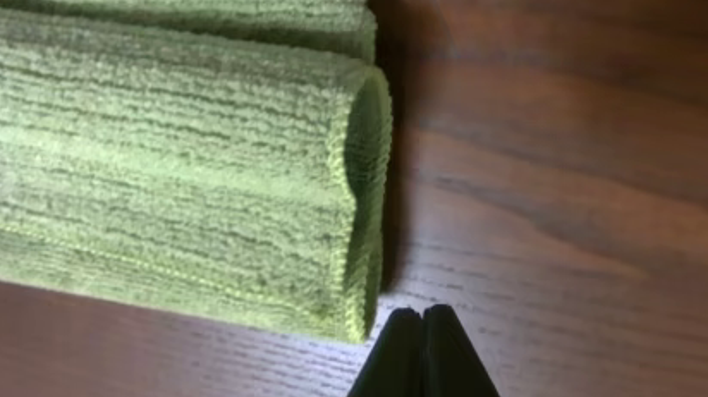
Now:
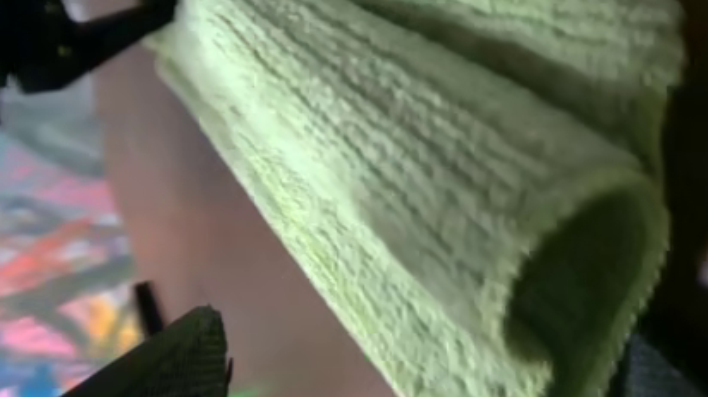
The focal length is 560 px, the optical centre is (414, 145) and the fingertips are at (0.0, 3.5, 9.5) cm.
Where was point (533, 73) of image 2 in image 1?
[298, 40]
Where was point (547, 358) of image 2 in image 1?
[353, 197]
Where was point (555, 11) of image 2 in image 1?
[305, 3]
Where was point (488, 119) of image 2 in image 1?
[296, 56]
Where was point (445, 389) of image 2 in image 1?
[283, 267]
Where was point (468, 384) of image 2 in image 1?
[299, 251]
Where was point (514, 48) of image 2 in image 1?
[280, 31]
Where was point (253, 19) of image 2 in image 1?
[8, 46]
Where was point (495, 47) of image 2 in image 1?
[266, 32]
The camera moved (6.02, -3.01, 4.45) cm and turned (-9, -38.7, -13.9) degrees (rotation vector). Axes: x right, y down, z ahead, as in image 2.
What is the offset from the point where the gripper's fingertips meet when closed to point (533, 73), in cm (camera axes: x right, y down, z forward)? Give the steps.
Match in image 1: (298, 40)
Lens distortion: small
With the camera's turn undone = (298, 40) rotated by (9, 38.7, 13.9) degrees = (749, -53)
Disparity in x = 749 - 533 = 216 px
Pixels from centre = 749 - 414 = 335 px
Depth = (focal length * move right - pixels from centre * move ahead) / disparity = (560 * 6.02 - 335 * 4.45) / 216 = (3371.2 - 1490.75) / 216 = 1880.45 / 216 = 8.7 cm
Right of the camera = (x - centre x) * depth / focal length = (533 - 414) * 8.7 / 560 = 1.8 cm
Down from the camera = (y - centre y) * depth / focal length = (73 - 145) * 8.7 / 560 = -1.1 cm
From the fingertips = (right, down, depth) - fingertips = (1.8, -1.1, 8.7) - (0.0, 3.5, 9.5) = (1.8, -4.6, -0.8) cm
Between the fingers? no
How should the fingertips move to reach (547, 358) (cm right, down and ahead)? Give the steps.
Match in image 1: (353, 197)
Lens distortion: small
With the camera's turn undone = (353, 197) rotated by (9, 38.7, 13.9) degrees = (765, 141)
Disparity in x = 765 - 547 = 218 px
Pixels from centre = 765 - 414 = 351 px
Depth = (focal length * move right - pixels from centre * move ahead) / disparity = (560 * 6.02 - 351 * 4.45) / 218 = (3371.2 - 1561.95) / 218 = 1809.25 / 218 = 8.3 cm
Right of the camera = (x - centre x) * depth / focal length = (547 - 414) * 8.3 / 560 = 2.0 cm
Down from the camera = (y - centre y) * depth / focal length = (358 - 145) * 8.3 / 560 = 3.2 cm
From the fingertips = (right, down, depth) - fingertips = (2.0, 3.2, 8.3) - (0.0, 3.5, 9.5) = (2.0, -0.3, -1.2) cm
Between the fingers? maybe
